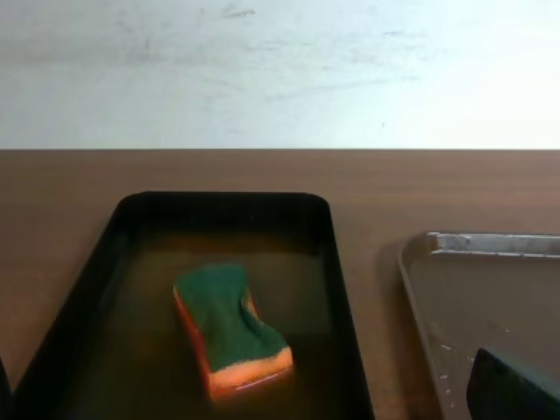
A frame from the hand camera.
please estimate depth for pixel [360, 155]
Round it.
62 cm
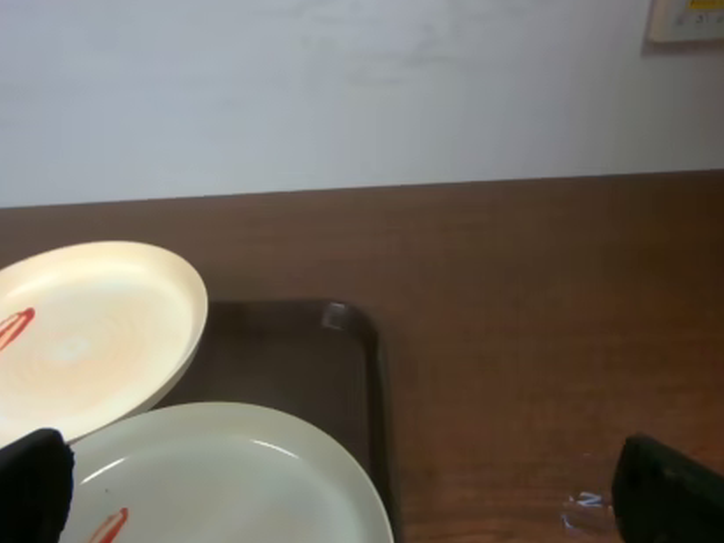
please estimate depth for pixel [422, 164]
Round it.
62 cm
